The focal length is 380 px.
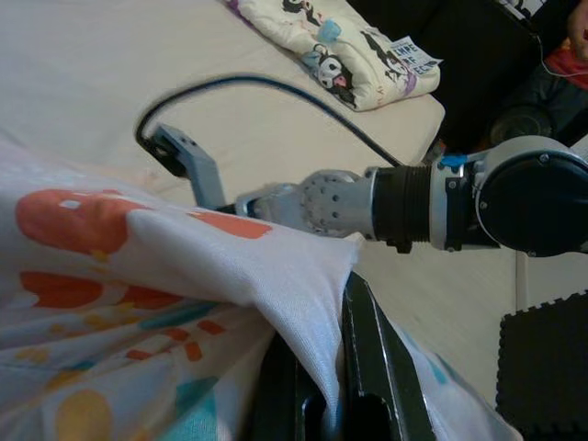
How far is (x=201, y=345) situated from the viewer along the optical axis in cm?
8.3

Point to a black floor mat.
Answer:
(542, 367)

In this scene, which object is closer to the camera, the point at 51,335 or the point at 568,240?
the point at 51,335

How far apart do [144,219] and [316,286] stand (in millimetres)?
46

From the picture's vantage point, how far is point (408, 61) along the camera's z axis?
123.4cm

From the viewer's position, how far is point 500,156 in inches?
9.52

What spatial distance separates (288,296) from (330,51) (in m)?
1.14

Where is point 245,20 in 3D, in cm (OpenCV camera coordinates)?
(-14.4, -57.0, 107.0)

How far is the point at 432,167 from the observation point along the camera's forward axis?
27.5 centimetres

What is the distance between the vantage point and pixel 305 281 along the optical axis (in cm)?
7.7

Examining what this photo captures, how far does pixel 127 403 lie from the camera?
8.3 cm

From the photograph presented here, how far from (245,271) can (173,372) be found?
3.0cm

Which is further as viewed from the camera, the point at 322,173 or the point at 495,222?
the point at 322,173

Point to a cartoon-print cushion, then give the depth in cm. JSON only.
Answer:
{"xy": [341, 45], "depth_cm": 108.3}

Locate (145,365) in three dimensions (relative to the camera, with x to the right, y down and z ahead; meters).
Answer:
(-0.036, 0.035, 0.090)

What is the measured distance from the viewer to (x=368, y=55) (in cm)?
111.4

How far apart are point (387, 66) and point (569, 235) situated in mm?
1010

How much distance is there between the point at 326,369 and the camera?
66mm

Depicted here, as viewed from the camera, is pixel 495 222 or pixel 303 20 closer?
pixel 495 222
